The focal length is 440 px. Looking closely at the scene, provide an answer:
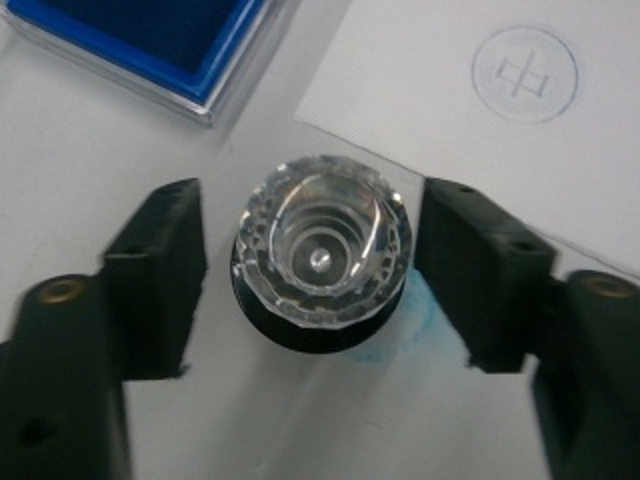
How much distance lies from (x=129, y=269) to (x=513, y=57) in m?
0.161

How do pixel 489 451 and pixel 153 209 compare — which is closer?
pixel 153 209

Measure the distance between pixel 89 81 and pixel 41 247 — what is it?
0.215 feet

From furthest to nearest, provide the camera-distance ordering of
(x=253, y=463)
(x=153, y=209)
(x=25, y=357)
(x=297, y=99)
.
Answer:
(x=297, y=99) > (x=253, y=463) > (x=153, y=209) > (x=25, y=357)

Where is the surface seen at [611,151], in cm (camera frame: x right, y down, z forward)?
(10.6, -3.2, 16.5)

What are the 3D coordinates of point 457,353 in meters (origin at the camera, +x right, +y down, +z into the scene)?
(0.046, 0.039, 0.151)

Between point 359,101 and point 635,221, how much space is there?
0.107m

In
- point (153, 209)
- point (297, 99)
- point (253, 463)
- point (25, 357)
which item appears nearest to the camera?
point (25, 357)

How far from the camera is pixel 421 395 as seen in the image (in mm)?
148

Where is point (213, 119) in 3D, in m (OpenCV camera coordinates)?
(-0.039, -0.044, 0.155)

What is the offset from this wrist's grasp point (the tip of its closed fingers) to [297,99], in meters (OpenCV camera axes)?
(-0.006, -0.048, 0.055)

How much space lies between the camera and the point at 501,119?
165 mm

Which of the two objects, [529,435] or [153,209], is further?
[529,435]

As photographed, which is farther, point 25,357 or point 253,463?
point 253,463

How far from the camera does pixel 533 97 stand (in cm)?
16.7

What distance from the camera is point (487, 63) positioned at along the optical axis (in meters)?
0.169

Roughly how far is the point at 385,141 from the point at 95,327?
0.405ft

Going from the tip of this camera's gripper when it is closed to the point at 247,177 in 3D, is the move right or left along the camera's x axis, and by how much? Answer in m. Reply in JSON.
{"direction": "left", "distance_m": 0.024}

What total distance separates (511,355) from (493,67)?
12.4 centimetres

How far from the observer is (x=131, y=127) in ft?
0.516

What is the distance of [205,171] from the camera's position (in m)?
0.156

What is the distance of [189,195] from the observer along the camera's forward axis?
10.3cm

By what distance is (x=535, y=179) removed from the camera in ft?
0.532

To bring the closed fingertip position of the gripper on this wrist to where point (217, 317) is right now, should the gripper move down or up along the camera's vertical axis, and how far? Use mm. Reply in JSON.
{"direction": "down", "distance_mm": 31}

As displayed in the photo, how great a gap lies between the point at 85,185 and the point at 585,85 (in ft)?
0.622

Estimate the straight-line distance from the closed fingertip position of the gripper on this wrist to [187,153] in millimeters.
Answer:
73

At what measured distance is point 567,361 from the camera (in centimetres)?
7.0
